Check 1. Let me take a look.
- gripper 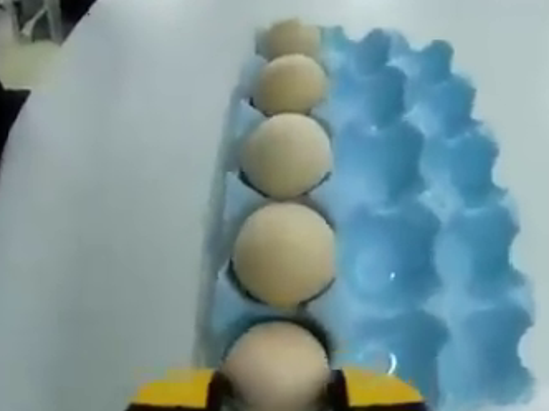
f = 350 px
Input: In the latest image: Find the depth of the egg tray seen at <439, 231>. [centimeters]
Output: 13.9 cm
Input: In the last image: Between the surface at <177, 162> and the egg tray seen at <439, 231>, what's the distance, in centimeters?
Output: 14.7 cm
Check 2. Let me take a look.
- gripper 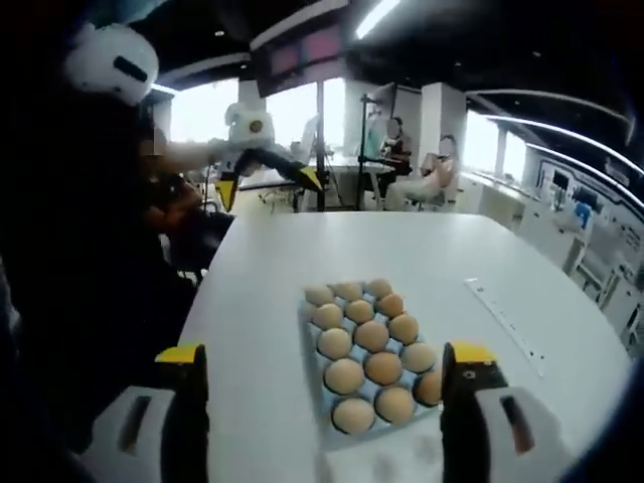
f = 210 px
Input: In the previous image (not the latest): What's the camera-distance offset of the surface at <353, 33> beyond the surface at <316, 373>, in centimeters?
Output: 16.0 cm
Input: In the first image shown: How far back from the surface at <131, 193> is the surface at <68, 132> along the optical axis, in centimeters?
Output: 2.9 cm
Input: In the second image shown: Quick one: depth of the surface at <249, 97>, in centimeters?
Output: 330.8 cm
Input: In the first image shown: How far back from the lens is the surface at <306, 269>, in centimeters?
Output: 12.0 cm
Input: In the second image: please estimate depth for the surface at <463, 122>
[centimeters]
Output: 326.3 cm
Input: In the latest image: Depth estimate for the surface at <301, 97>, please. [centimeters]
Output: 344.8 cm
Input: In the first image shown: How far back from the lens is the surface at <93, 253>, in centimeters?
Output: 17.3 cm
